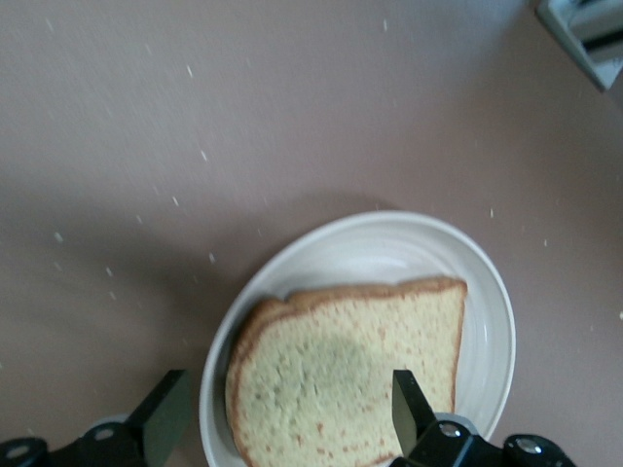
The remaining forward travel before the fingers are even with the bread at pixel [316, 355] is 4.2 centimetres.
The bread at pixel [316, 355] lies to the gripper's right.
